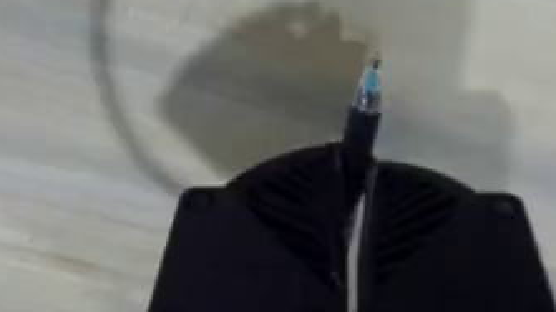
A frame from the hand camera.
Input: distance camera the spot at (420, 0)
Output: 213mm
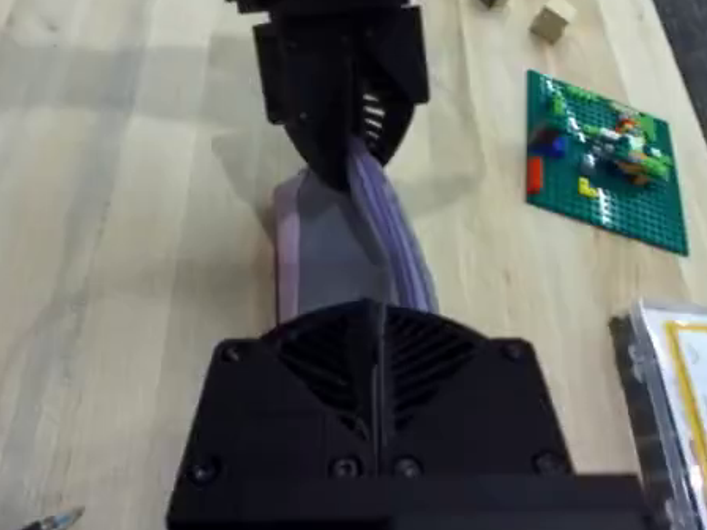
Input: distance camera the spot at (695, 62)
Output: 2316mm
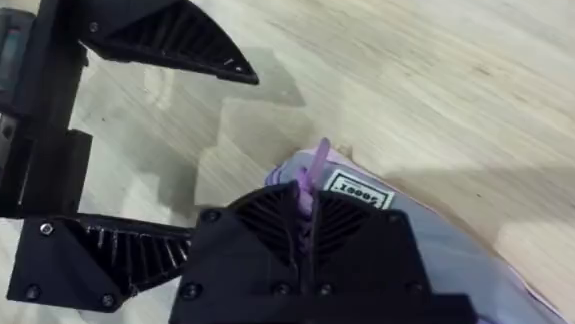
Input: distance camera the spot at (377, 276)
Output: 116mm
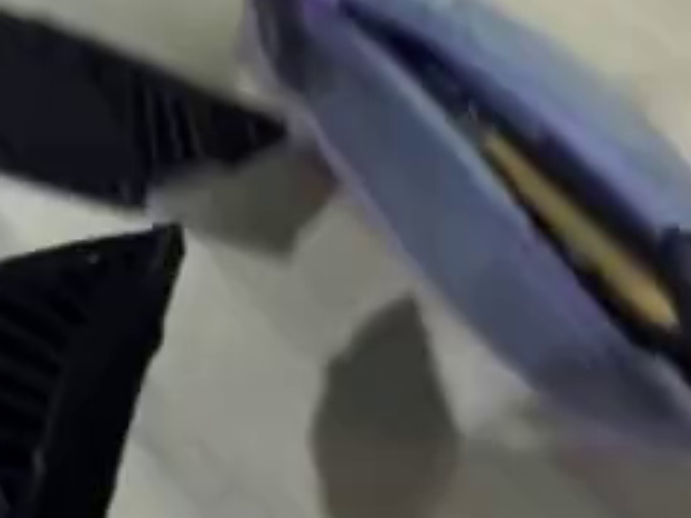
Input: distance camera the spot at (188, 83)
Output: 301mm
